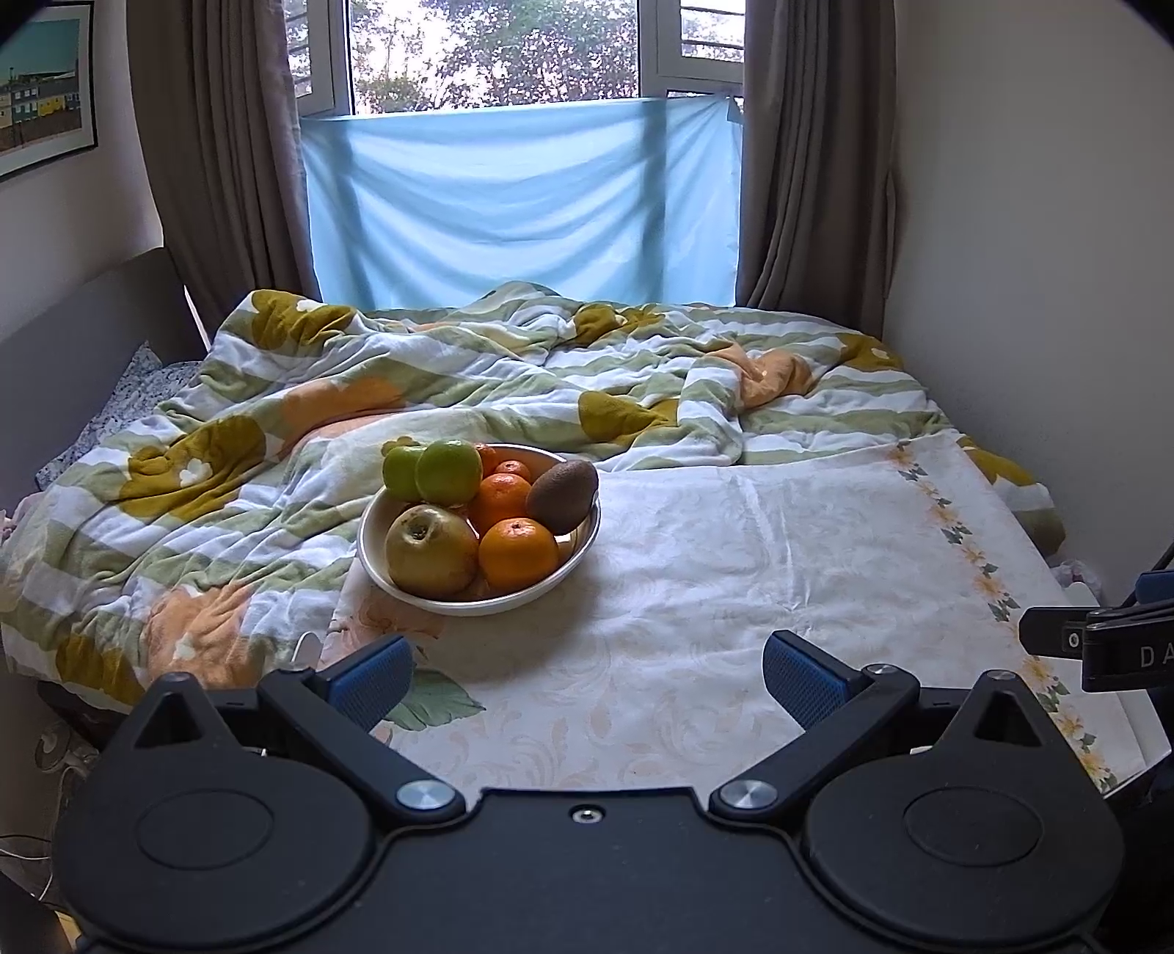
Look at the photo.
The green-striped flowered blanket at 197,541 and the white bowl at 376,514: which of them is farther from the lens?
the green-striped flowered blanket
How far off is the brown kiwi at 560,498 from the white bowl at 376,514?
159 millimeters
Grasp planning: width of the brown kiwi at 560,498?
45 millimeters
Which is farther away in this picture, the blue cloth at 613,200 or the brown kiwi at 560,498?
the blue cloth
